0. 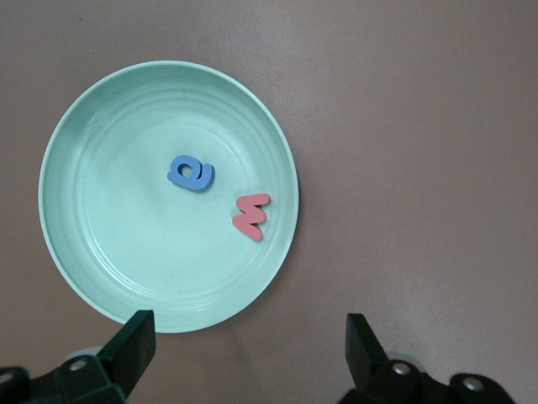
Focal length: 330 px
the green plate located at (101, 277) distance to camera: 0.258 meters
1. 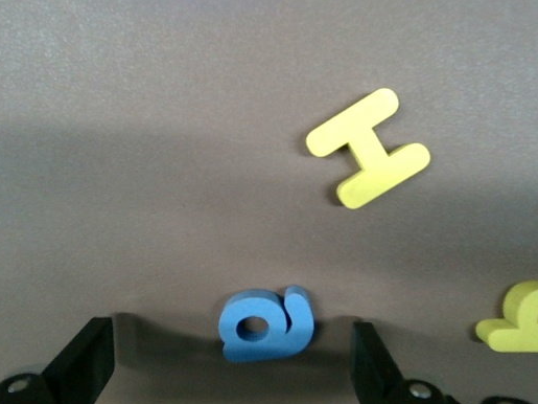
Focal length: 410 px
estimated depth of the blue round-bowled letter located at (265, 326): 0.149 meters
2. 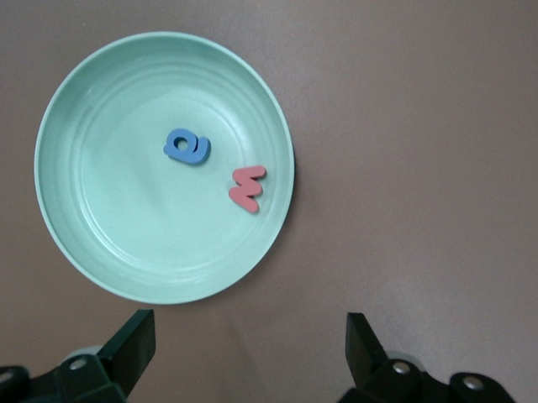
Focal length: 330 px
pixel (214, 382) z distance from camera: 0.270 meters
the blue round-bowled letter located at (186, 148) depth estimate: 0.252 meters
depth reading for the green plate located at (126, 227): 0.265 meters
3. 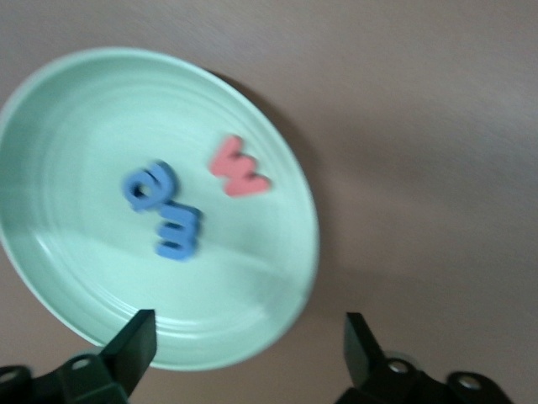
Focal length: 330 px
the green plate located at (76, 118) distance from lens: 0.190 meters
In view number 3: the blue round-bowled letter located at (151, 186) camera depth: 0.197 meters
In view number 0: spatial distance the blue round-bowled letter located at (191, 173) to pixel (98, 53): 0.133 meters
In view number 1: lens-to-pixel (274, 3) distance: 0.130 meters
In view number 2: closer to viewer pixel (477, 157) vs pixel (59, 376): pixel (59, 376)
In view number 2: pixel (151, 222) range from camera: 0.263 meters
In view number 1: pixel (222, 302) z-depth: 0.149 meters
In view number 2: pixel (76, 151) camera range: 0.263 meters
